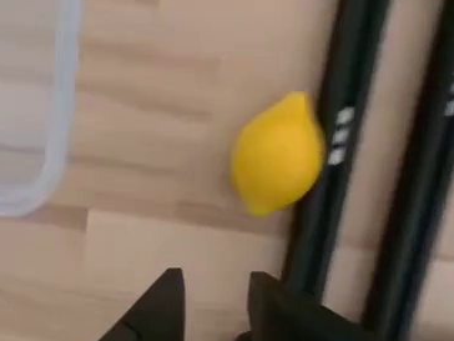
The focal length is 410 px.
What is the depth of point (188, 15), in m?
0.213
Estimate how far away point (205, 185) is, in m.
0.230
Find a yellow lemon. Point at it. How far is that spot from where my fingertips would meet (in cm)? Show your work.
Where the fingertips would meet: pixel (210, 288), depth ≈ 10.9 cm
Yellow lemon: pixel (277, 154), depth ≈ 19.8 cm
Ahead = object depth - fingertip depth = 19.8 - 10.9 = 8.9 cm
Right of the fingertips ≈ 4.2 cm
Down from the fingertips ≈ -5.0 cm
Straight-line distance = √(ahead² + right² + down²) = √(8.9² + 4.2² + (-5.0)²) = 11.0 cm
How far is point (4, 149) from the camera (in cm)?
22.5
